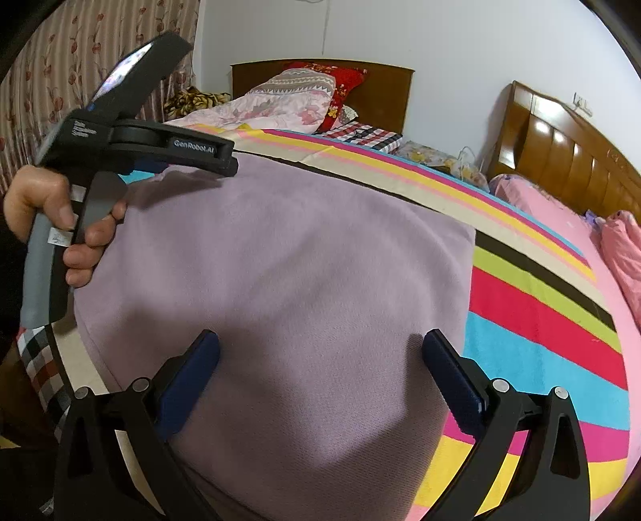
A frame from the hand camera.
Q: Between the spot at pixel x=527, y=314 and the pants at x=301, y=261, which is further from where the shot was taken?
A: the spot at pixel x=527, y=314
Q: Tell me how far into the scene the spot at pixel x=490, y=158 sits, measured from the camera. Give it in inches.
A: 47.3 inches
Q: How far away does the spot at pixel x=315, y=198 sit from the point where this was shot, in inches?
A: 7.0 inches
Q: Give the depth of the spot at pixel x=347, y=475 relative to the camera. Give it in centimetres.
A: 6.9 centimetres
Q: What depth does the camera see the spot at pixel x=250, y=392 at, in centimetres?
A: 8.9 centimetres
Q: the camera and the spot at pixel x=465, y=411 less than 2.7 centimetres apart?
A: no
